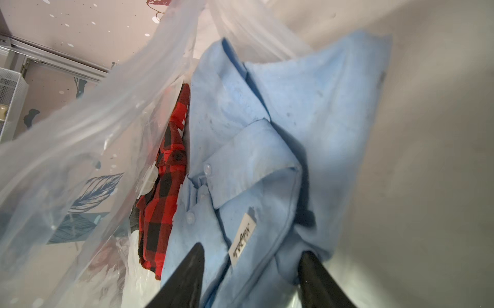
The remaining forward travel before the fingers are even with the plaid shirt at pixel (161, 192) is 17.0 cm.
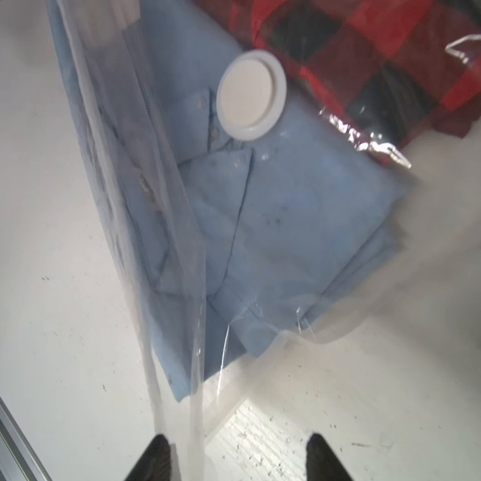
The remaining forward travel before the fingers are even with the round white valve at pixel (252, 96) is 14.4 cm.
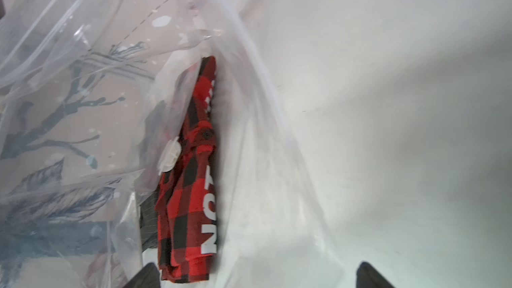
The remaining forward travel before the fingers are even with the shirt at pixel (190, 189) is 18.3 cm.
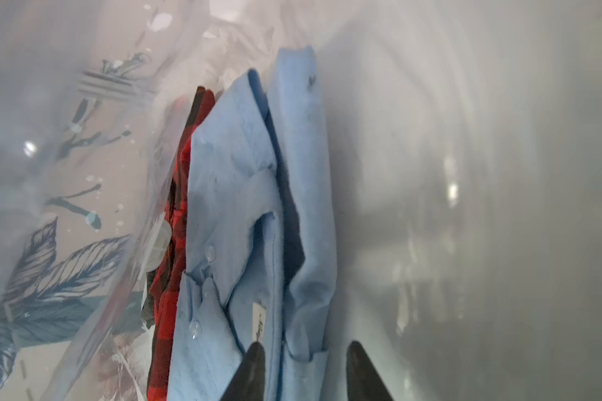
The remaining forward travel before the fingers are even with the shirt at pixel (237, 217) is 6.7 cm.
